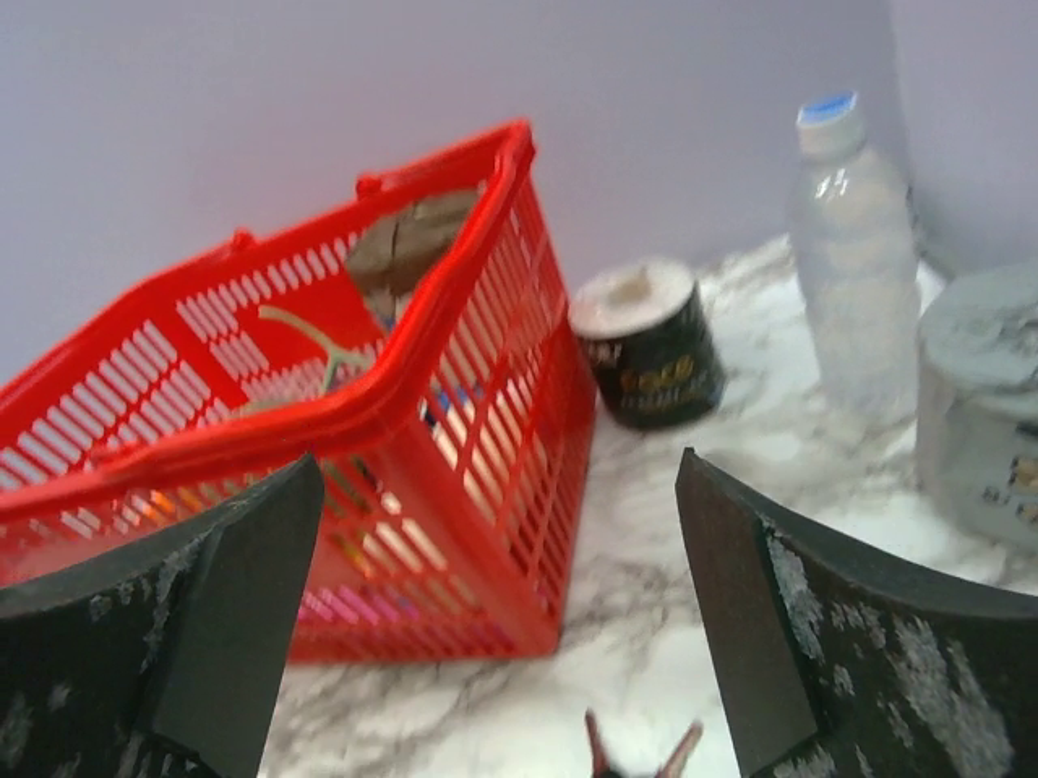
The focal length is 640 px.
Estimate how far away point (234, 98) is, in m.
0.569
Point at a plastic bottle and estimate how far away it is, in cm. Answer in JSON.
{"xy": [849, 203], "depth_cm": 33.7}
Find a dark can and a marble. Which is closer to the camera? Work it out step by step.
Dark can: pixel (639, 324), depth ≈ 43.9 cm
Marble: pixel (633, 660), depth ≈ 36.4 cm
Comparison: 36.4 < 43.9
Closer to the camera: marble
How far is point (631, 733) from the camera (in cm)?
33.4
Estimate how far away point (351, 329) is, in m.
0.595
